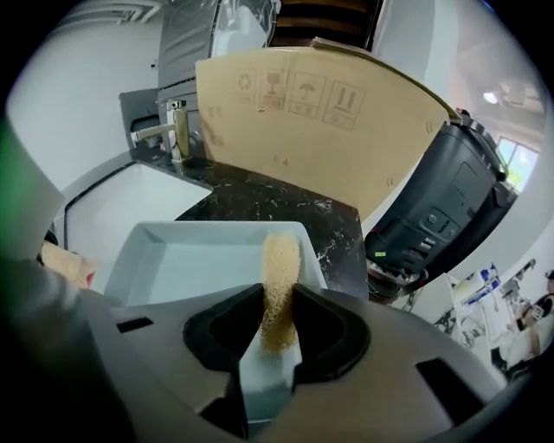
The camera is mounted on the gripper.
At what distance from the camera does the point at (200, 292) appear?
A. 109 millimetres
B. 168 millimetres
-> A
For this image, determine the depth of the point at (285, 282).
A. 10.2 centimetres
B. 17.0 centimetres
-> A
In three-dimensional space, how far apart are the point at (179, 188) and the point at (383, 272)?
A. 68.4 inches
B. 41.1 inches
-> B
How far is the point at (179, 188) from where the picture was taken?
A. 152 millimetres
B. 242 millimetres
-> B
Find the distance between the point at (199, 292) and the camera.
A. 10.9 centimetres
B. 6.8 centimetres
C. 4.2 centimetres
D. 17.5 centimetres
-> A
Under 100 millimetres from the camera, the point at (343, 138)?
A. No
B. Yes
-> A
